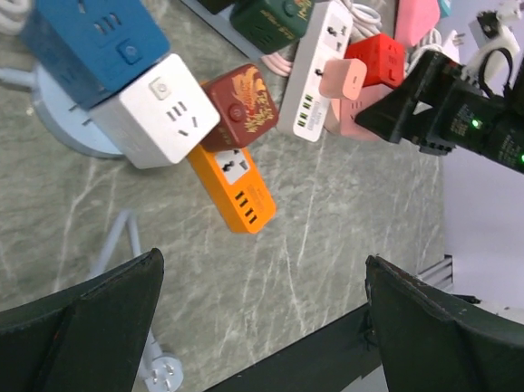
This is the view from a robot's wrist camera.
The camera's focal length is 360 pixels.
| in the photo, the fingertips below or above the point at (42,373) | above |
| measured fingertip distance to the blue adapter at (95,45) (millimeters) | 172 |
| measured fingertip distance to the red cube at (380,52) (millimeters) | 380 |
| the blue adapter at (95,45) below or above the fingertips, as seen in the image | above |
